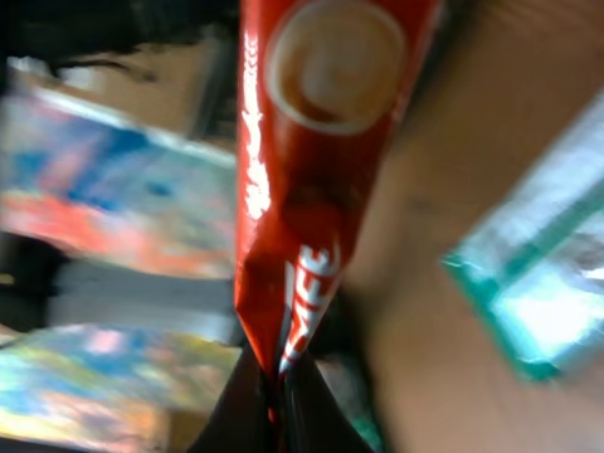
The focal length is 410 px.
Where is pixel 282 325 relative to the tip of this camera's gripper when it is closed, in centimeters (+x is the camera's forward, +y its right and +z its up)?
(-2.1, 0.5, 1.7)

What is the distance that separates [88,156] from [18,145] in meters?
0.168

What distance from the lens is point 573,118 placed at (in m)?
0.355

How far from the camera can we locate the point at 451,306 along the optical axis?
1.354 ft

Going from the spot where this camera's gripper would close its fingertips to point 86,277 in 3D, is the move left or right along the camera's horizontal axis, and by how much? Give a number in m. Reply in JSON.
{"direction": "left", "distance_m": 0.232}

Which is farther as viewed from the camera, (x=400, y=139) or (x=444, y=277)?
(x=400, y=139)

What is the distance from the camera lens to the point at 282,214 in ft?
0.208

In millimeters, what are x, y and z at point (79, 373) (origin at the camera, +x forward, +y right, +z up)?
(1434, -819, -542)

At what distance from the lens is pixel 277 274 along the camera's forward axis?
69mm

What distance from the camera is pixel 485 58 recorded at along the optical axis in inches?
18.52

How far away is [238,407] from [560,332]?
12.09 inches

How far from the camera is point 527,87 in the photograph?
0.405m

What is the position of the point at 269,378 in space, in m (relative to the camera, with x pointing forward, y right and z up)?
(0.077, -0.006, -0.029)

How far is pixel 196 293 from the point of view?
0.481m

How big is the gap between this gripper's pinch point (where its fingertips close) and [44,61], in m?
0.301

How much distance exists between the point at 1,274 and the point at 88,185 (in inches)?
27.88

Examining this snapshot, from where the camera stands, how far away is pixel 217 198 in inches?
44.01

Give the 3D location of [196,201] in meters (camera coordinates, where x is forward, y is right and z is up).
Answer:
(1.114, -0.293, 0.068)

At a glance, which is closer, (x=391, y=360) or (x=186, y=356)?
(x=391, y=360)

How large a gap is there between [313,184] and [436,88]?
20.98 inches

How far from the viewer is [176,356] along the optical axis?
147.3cm

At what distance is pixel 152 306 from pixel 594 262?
0.405 m

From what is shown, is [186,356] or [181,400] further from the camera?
[181,400]

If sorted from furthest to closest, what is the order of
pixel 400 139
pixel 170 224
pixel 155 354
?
pixel 155 354 > pixel 170 224 > pixel 400 139

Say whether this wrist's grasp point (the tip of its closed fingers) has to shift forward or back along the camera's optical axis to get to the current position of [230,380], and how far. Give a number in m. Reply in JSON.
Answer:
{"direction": "back", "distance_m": 0.021}

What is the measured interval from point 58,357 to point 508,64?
1.562 meters

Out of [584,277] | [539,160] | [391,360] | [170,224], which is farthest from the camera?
[170,224]
